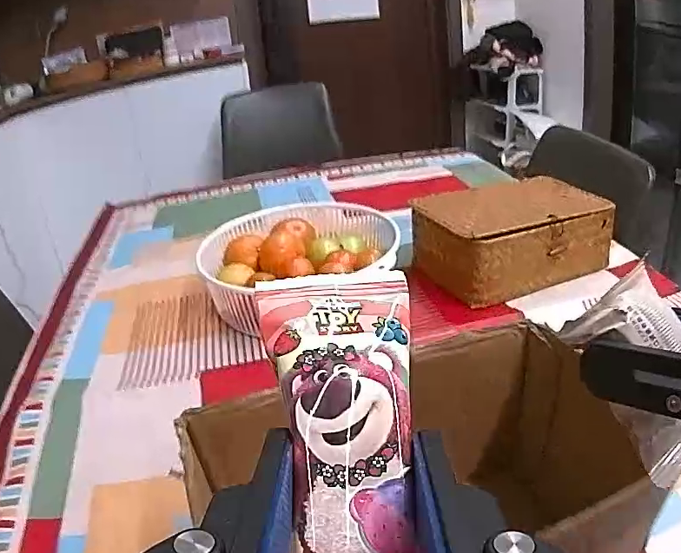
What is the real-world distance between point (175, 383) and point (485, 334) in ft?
1.17

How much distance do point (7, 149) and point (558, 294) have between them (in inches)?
69.86

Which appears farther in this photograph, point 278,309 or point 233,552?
point 278,309

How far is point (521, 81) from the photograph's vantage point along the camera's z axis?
2.11 metres

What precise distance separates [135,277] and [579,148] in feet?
2.71

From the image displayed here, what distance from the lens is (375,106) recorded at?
2.50 m

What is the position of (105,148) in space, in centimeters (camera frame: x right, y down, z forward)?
(-88.7, -49.5, 184.8)

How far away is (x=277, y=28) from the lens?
2233 mm

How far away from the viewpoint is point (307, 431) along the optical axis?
11.4 cm

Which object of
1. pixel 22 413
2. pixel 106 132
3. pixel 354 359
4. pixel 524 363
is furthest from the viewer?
pixel 106 132

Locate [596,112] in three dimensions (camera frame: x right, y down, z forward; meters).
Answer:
(0.989, -0.654, 1.847)

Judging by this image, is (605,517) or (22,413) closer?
(605,517)

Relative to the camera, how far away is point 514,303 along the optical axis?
2.070ft

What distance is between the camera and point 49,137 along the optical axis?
5.803 feet

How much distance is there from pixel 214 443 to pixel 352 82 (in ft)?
7.75

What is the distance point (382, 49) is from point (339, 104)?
343 millimetres

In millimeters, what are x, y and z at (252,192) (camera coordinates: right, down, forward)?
(-187, -180, 1119)

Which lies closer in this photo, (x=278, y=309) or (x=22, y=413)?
(x=278, y=309)

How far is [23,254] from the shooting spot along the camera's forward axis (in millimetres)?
1617

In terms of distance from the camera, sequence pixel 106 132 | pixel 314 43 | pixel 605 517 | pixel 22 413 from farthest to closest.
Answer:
pixel 314 43 > pixel 106 132 > pixel 22 413 > pixel 605 517

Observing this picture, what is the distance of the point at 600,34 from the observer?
5.548 ft

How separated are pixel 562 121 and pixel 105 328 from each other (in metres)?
2.00

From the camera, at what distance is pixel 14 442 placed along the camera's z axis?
0.46 metres
